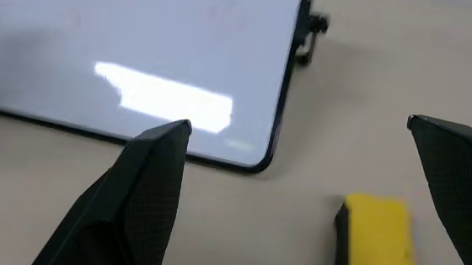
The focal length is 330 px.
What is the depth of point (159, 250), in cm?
7.8
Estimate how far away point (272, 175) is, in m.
0.203
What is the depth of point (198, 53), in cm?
21.6
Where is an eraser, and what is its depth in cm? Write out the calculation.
Pixel: (377, 246)
Edge pixels: (336, 248), (412, 248)
Apparent size = 412 − 336 = 76 px
True size ≈ 3.7 cm
Distance = focal length × true size / apparent size = 330 × 3.7 / 76 = 16.1 cm
